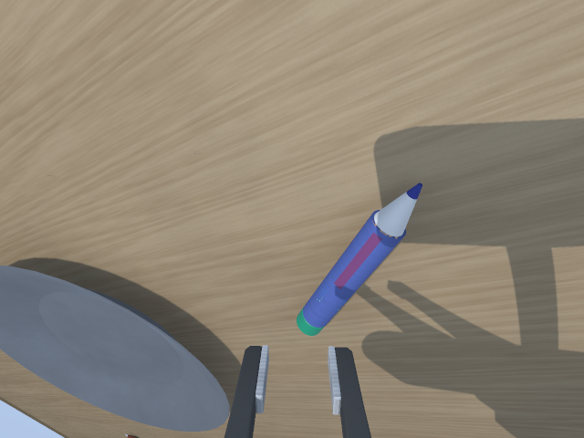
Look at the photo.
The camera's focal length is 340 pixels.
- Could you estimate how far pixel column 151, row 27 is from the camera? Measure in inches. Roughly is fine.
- Roughly 5 in.
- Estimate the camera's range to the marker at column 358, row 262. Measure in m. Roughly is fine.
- The depth is 0.15 m.
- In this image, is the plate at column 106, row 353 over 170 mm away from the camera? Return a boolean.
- True
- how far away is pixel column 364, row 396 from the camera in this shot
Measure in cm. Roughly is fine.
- Approximately 25 cm.
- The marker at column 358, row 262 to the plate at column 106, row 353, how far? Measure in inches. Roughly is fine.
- 11 in
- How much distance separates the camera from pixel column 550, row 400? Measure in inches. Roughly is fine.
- 8 in, roughly.
